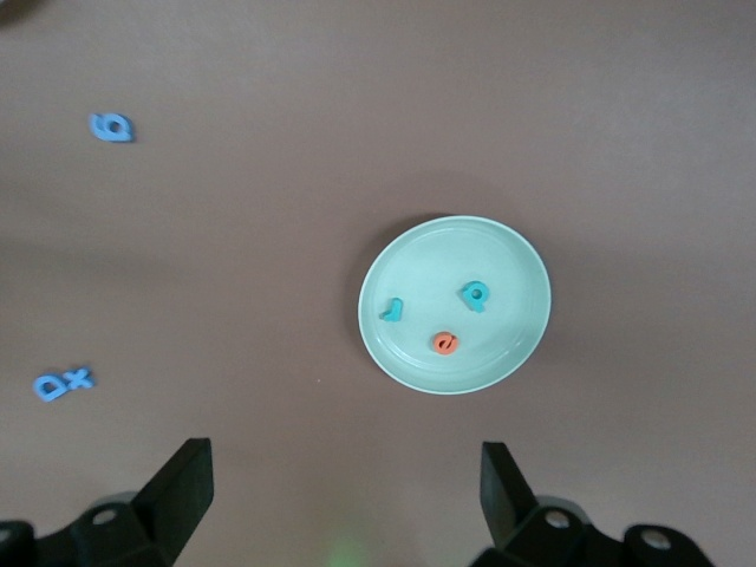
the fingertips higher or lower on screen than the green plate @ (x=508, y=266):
lower
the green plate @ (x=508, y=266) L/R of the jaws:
right
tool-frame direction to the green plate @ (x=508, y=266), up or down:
up
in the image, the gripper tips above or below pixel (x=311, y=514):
above
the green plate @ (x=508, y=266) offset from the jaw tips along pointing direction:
32 cm
